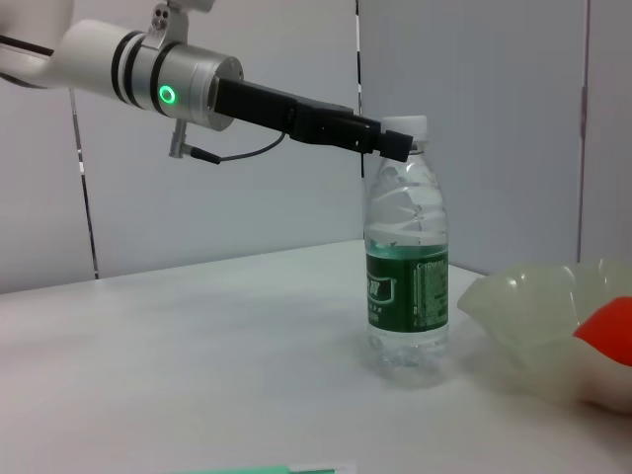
- Which sits closer to the camera, the spot at (594, 144) or the spot at (39, 392), in this frame?
(A) the spot at (594, 144) (B) the spot at (39, 392)
- B
- What is the true 3D distance from the spot at (39, 392) to the spot at (295, 43)?
(A) 127.2cm (B) 271.1cm (C) 577.6cm (D) 59.7cm
- D
- please estimate depth for the spot at (225, 138)
(A) 55.8cm (B) 83.8cm
- B
- How far does the spot at (31, 292) lie from the point of view of this shot?
(A) 68.5cm (B) 42.2cm
- A
- The spot at (247, 369) further away than the spot at (295, 43)?
(A) Yes (B) No
- B
- How far off is the spot at (142, 355) from whoever took this picture?
(A) 49.0cm (B) 92.3cm
- A
- Measure the spot at (142, 355) to the spot at (225, 138), straight line.
(A) 42.1cm (B) 25.6cm
- A
- How much is the distance from the spot at (594, 144) to the spot at (31, 292)?
(A) 134.4cm (B) 28.1cm (C) 61.4cm (D) 294.1cm
- C
